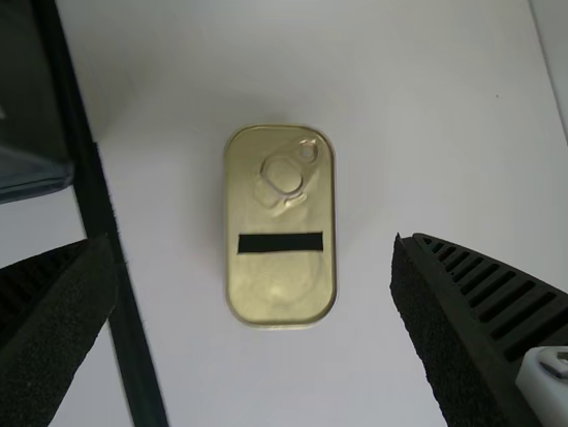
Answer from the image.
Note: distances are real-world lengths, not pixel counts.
how far point (112, 423) from point (103, 351)
That's roughly 4.2 cm.

how far point (402, 250) from point (429, 149)
That's roughly 17.5 cm.

how far point (313, 14) from point (534, 315)
That's roughly 23.4 cm.

Tell me the distance from the camera to point (112, 423).
The depth is 22.7 cm.

Check which of point (103, 351) and point (534, 315) is farther from the camera.
Point (103, 351) is deeper.

Depth difference? point (406, 164) vs. point (402, 250).
By about 15.3 cm.

Estimate the camera's range to point (429, 149).
The camera is 26.4 cm from point (429, 149).

Say whether point (313, 14) is located less than 20 cm from the camera that shot this. True or false?
False

